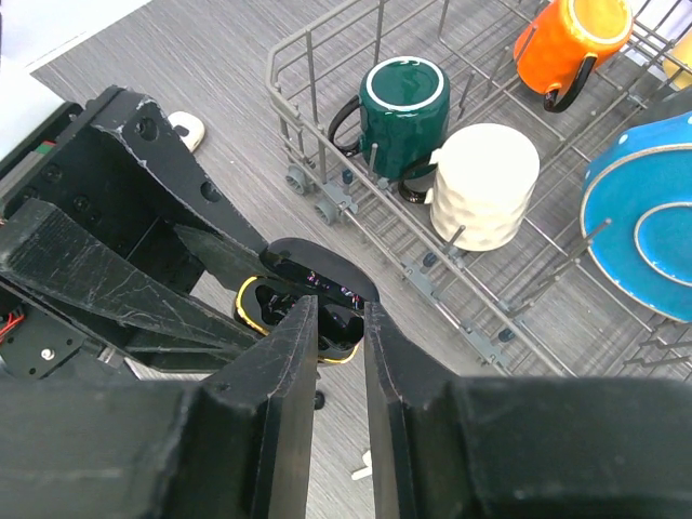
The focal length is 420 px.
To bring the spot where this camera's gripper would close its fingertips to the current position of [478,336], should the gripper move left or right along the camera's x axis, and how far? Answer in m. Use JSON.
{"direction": "right", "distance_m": 0.110}

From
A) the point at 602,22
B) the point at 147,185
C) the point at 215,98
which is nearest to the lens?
the point at 147,185

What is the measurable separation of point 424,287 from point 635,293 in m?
0.20

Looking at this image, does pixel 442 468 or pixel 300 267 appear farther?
pixel 300 267

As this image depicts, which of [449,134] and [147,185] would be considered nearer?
[147,185]

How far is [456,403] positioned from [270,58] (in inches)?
14.00

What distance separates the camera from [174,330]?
15.1cm

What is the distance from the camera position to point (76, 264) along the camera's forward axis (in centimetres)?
13.0

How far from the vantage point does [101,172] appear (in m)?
0.15

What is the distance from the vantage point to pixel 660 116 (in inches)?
16.58

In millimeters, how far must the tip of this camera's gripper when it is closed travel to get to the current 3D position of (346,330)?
14

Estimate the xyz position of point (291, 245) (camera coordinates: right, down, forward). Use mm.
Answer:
(-22, -5, 164)

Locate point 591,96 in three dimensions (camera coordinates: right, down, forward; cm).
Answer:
(29.9, -19.8, 51.2)

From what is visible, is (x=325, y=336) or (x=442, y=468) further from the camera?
(x=325, y=336)

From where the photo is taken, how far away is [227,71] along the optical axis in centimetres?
52.3

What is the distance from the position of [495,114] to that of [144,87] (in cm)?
42.5

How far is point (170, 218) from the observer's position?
0.17 meters

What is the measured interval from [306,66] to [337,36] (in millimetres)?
63

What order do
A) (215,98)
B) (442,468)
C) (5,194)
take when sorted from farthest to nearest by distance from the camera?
1. (215,98)
2. (5,194)
3. (442,468)

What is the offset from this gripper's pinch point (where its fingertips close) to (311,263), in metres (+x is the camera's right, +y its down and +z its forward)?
(-0.011, -0.016, 0.014)

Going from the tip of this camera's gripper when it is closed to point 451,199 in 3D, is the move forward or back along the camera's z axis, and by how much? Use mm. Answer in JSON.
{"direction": "forward", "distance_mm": 211}

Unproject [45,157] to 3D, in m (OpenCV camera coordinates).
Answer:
(-0.094, -0.032, 0.131)

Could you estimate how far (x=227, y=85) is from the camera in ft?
1.69

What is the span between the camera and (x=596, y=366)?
0.42 meters

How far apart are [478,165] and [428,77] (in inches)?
3.73

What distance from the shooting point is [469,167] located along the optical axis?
1.153ft

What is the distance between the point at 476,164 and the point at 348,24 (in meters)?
0.18
